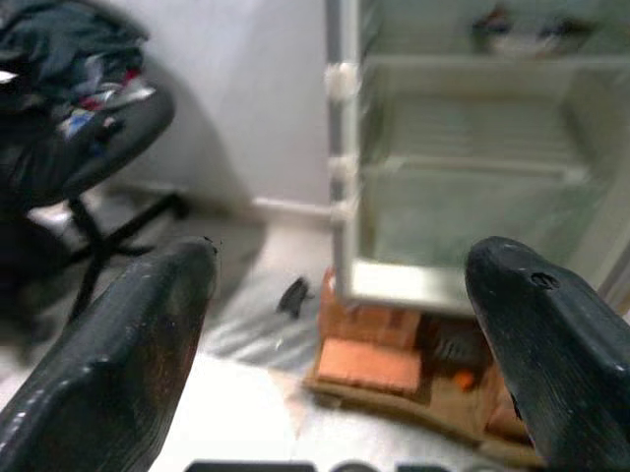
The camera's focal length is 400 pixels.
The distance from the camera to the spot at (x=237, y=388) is 87.9 cm.
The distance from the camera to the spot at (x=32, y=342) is 97.9 cm.
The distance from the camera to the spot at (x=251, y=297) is 106.9 cm.
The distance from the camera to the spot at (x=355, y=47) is 48.1 cm.
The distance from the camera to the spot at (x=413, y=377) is 81.1 cm.
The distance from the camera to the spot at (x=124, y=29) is 92.7 cm.
